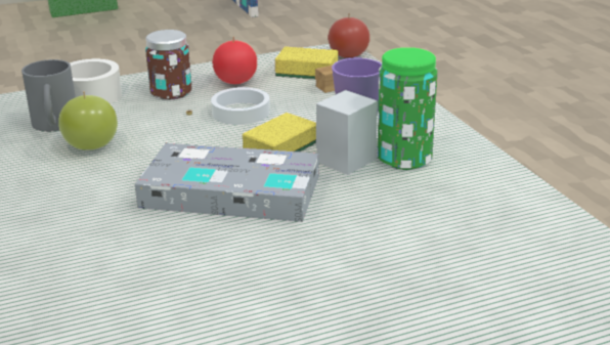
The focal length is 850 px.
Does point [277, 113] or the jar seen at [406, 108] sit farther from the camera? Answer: Looks like point [277, 113].
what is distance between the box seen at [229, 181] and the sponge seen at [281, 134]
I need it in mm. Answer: Estimated: 155 millimeters.
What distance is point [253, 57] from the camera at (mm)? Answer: The camera is 1409 millimeters from point [253, 57].
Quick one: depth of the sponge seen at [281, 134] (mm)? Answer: It's roughly 1186 millimeters from the lens.
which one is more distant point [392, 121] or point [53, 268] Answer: I'd go with point [392, 121].
